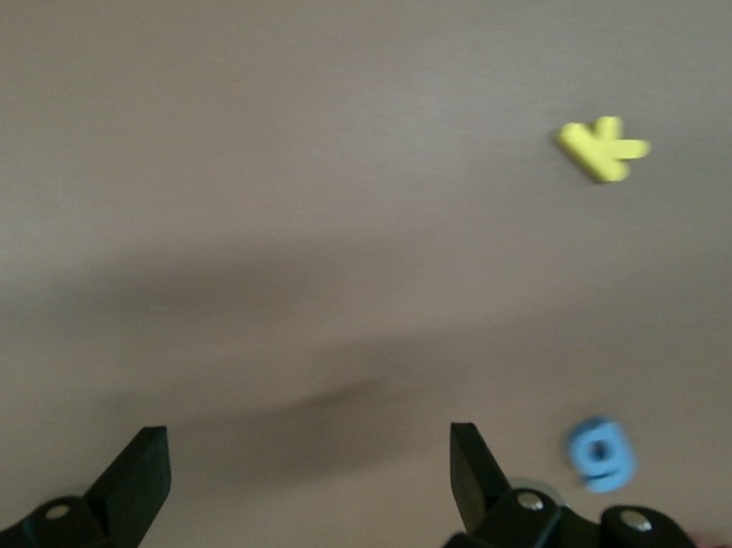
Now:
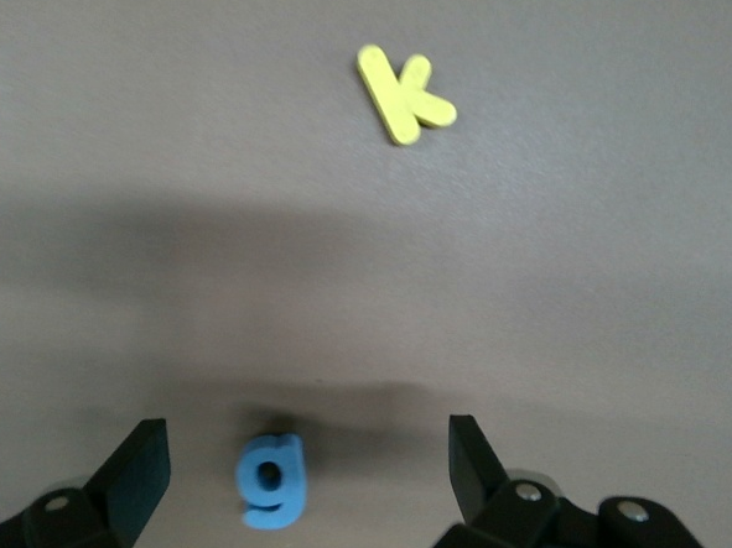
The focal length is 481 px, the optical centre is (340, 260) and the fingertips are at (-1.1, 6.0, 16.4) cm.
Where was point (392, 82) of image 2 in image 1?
[590, 142]
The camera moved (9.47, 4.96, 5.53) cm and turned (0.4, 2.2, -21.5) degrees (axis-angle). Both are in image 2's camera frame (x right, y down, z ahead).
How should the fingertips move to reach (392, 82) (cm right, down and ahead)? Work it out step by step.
Match in image 1: (590, 142)
Lens distortion: small
With the camera's turn undone = (590, 142) rotated by (-0.4, -2.2, 21.5) degrees = (592, 242)
Parallax in x = 592 - 392 = 200 px
Pixels from centre = 592 - 340 = 252 px
Depth = (focal length · move right - pixels from centre · move ahead) / parallax = (481 · 9.47 - 252 · 5.53) / 200 = (4555.07 - 1393.56) / 200 = 3161.51 / 200 = 15.8 cm
Right of the camera = (x - centre x) · depth / focal length = (392 - 340) · 15.8 / 481 = 1.7 cm
Down from the camera = (y - centre y) · depth / focal length = (82 - 260) · 15.8 / 481 = -5.8 cm
From the fingertips = (right, down, depth) - fingertips = (1.7, -5.8, 15.8) - (-1.1, 6.0, 16.4) = (2.8, -11.8, -0.6) cm
Between the fingers? no
